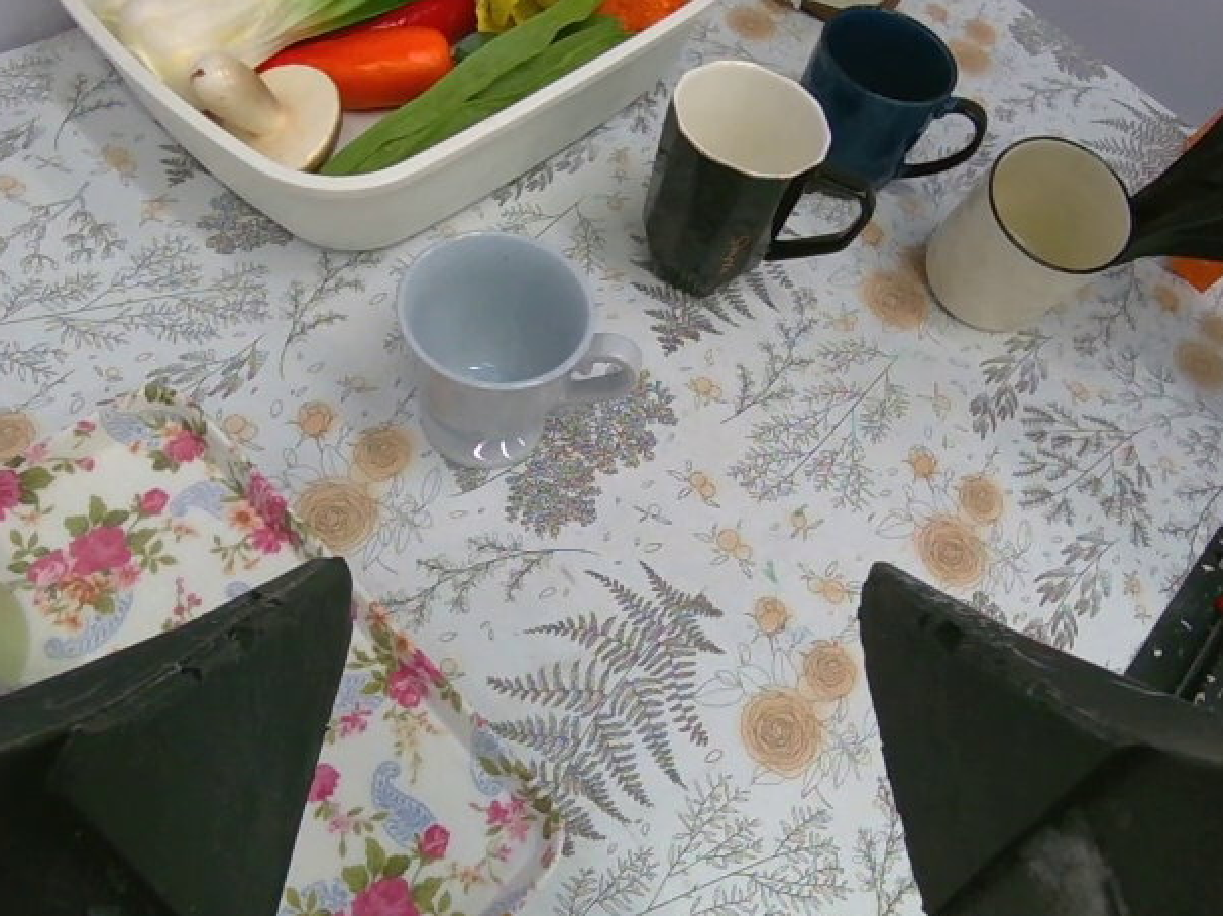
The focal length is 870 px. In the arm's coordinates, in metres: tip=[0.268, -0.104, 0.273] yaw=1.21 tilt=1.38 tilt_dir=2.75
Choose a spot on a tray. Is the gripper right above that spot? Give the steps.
Tray: at (128, 523)
Spot straight below the gripper: (506, 804)
Gap right in the image ≈ -0.182 m
Gap up in the image ≈ 0.116 m
Image right, in the arm's axes = (cos(yaw), sin(yaw)) = (cos(1.21), sin(1.21)) = (0.353, 0.936)
Image up, in the arm's axes = (-sin(yaw), cos(yaw)) = (-0.936, 0.353)
Move = gap right * image right + gap up * image up = -0.182 * (0.353, 0.936) + 0.116 * (-0.936, 0.353) = (-0.173, -0.129) m
New position = tip + move = (0.268, -0.104) + (-0.173, -0.129) = (0.095, -0.233) m
Distance to move = sqrt((-0.173)^2 + (-0.129)^2) = 0.216 m
Lined up (within 0.02 m)? 0.216 >= 0.02, so no
